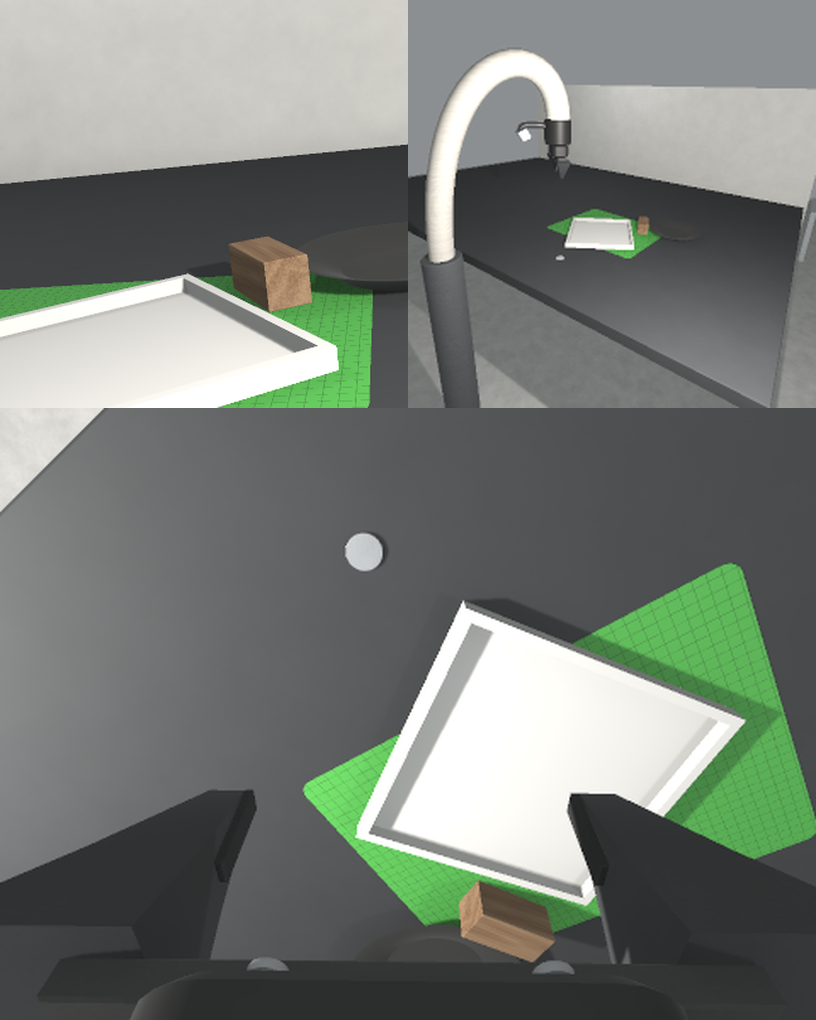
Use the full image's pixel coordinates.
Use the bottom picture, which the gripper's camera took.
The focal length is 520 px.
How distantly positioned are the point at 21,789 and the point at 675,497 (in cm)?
48.5

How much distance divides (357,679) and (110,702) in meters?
0.17

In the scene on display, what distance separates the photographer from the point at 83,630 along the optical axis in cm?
32.4

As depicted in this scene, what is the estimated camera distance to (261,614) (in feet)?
1.04

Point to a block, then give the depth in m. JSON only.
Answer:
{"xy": [505, 922], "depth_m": 0.411}

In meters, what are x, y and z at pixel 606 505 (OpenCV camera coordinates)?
(0.110, -0.115, 0.285)

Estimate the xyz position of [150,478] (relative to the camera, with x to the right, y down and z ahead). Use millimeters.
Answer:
(-140, -128, 280)

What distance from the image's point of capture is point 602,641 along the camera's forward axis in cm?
32.5

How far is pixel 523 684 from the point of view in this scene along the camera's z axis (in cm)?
33.8

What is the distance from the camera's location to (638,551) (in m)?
0.30

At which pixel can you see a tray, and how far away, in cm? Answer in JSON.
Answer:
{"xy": [531, 748], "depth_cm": 36.3}

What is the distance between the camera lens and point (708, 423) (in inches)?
10.42

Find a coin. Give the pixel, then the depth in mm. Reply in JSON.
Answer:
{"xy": [364, 551], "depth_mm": 297}

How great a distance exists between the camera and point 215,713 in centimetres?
35.4

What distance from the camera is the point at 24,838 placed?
1.362 ft

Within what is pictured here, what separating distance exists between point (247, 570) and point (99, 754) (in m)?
0.18
